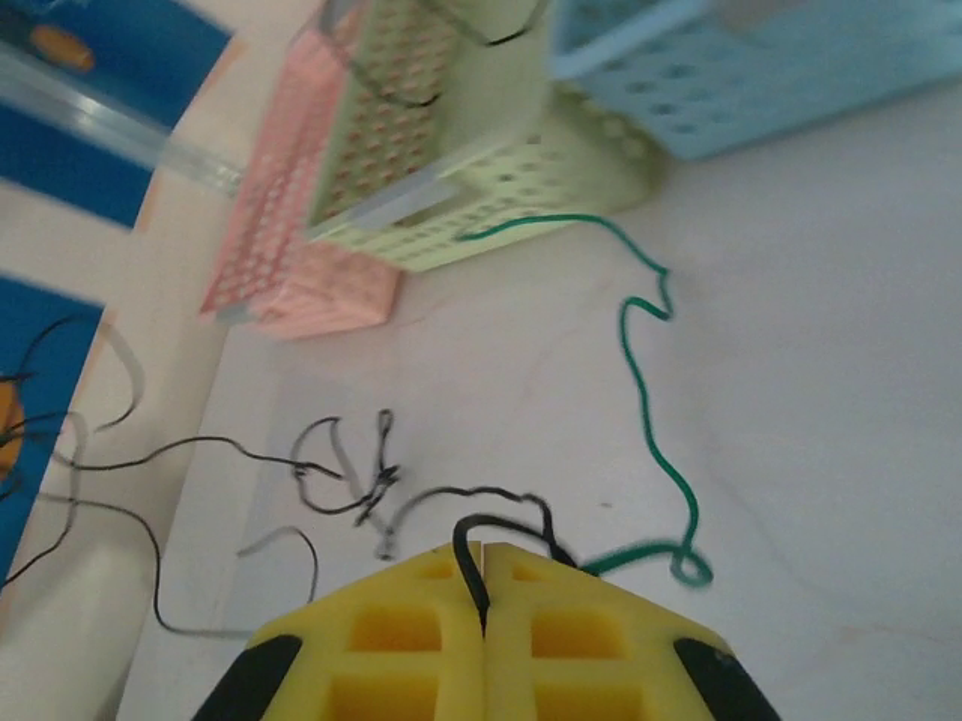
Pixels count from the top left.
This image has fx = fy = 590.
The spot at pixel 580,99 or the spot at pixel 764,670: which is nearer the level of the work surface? It's the spot at pixel 764,670.
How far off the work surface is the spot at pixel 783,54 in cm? Its height is 4.8 centimeters.
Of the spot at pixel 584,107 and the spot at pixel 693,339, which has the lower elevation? It's the spot at pixel 693,339.
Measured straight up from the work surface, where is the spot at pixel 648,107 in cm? It's 5.0 centimeters up.
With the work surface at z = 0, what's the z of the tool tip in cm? The tips are 13.1 centimeters up.
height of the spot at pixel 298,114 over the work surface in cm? It's 5.6 centimeters up.
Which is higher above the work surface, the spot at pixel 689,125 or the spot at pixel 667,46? It's the spot at pixel 667,46.
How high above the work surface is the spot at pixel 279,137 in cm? It's 6.6 centimeters up.
